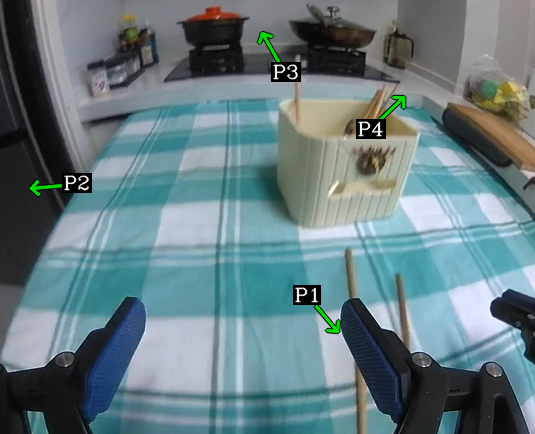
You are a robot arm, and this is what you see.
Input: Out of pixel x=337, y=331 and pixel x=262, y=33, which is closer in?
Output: pixel x=337, y=331
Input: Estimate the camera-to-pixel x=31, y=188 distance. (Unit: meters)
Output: 0.671 meters
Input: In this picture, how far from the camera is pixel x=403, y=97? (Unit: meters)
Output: 0.709 meters
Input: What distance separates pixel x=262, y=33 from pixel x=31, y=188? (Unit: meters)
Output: 1.084 meters
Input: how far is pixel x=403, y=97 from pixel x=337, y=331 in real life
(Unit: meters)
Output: 0.737 meters
